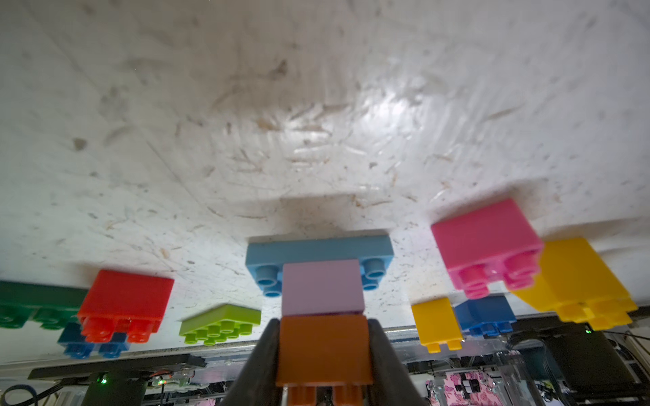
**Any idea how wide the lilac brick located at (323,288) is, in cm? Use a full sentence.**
The span of the lilac brick located at (323,288) from edge to edge is 1.9 cm.

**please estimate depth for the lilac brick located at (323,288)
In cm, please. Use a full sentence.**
In this image, the depth of the lilac brick located at (323,288) is roughly 8.6 cm.

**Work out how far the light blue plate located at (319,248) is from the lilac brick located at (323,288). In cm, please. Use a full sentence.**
The vector from the light blue plate located at (319,248) to the lilac brick located at (323,288) has a length of 1.6 cm.

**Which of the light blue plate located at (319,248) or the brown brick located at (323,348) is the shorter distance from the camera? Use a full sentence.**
Between the light blue plate located at (319,248) and the brown brick located at (323,348), the one that comes first in depth is the brown brick.

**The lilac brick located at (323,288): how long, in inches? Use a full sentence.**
The real-world length of the lilac brick located at (323,288) comes to approximately 1.2 in.

